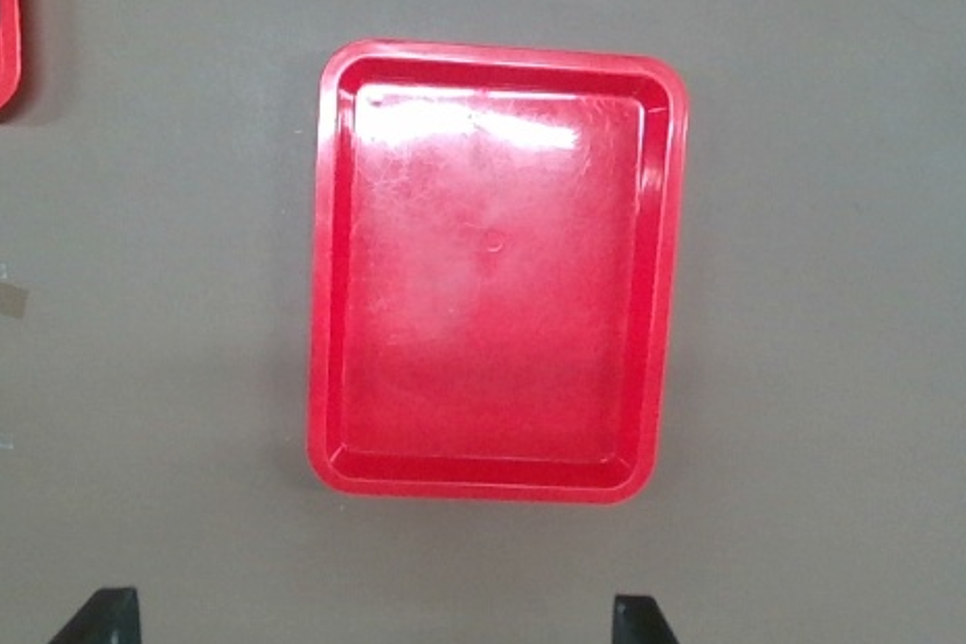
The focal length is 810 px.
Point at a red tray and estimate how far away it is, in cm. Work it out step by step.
Position in the image: (499, 185)
Edges: (484, 498), (506, 47)
Apparent span = √((506 - 484)² + (498 - 47)²) = 452 px
True span ≈ 33.0 cm
Depth = focal length × true span / apparent span = 810 × 33.0 / 452 = 59.1 cm
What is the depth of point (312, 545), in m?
0.65
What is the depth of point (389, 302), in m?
0.62
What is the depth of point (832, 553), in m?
0.66
